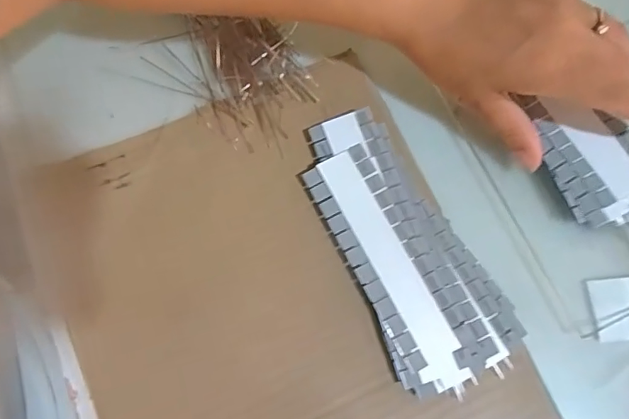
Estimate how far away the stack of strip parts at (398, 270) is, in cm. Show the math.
Opposite edges: (343, 113), (474, 384)
True size: about 17.3 cm
Size in the image = sqrt((474 - 343)^2 + (384 - 113)^2) = 301 px
Focal length: about 490 px
Depth = focal length * true size / size in the image = 490 * 17.3 / 301 = 28.2 cm
